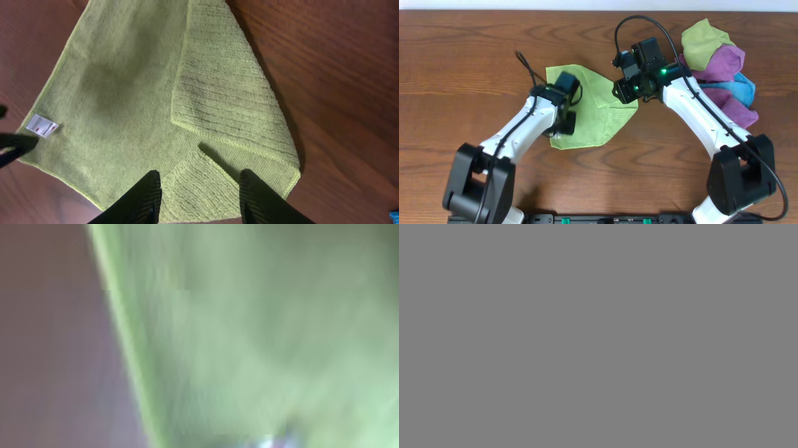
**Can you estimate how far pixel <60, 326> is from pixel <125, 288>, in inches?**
1 inch

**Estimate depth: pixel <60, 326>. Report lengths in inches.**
6 inches

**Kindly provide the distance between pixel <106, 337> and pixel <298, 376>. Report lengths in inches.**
2 inches

